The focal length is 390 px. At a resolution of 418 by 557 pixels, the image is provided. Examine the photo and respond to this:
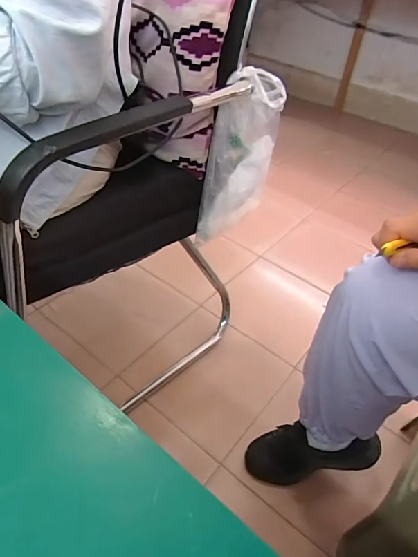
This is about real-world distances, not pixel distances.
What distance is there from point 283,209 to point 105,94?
101.7 cm

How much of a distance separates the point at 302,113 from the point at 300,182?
649mm

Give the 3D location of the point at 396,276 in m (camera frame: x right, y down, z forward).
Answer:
(0.185, -0.002, 0.388)

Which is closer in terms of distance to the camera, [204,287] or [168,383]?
[168,383]

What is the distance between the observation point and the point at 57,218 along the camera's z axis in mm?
539

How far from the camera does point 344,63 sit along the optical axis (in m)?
1.987

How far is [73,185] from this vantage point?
52.2 cm

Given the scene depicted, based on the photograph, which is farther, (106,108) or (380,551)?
(380,551)

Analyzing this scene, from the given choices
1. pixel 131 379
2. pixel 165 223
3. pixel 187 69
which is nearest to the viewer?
pixel 187 69

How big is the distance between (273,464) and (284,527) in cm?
10.7

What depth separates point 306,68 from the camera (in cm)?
202.2

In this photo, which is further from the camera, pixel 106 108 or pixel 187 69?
pixel 187 69

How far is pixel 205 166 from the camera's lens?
2.188 feet

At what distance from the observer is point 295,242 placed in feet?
4.315

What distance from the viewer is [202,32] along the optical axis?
545 millimetres

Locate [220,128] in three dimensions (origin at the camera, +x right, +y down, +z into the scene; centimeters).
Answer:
(1.8, -23.5, 61.7)

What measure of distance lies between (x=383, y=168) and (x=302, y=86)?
0.666 meters

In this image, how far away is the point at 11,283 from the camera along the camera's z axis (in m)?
0.468

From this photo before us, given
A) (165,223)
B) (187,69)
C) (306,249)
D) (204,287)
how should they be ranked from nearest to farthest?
1. (187,69)
2. (165,223)
3. (204,287)
4. (306,249)

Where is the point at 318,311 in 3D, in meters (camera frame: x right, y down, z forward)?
(0.320, 0.096, 1.149)

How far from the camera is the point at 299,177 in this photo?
1601 millimetres

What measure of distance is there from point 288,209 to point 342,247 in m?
0.271

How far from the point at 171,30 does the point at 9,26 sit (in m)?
0.254
